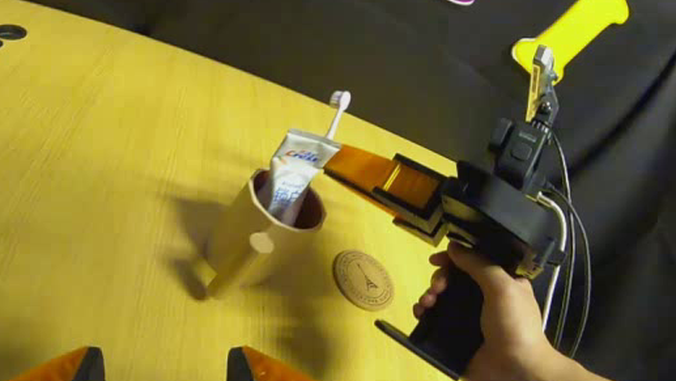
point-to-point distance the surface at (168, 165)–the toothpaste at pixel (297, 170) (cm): 18.1
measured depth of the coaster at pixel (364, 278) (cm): 48.9
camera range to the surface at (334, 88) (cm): 72.8
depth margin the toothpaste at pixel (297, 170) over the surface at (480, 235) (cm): 7.8
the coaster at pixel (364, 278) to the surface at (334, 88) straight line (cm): 39.9
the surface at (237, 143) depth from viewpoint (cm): 53.4
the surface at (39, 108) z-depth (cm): 36.9
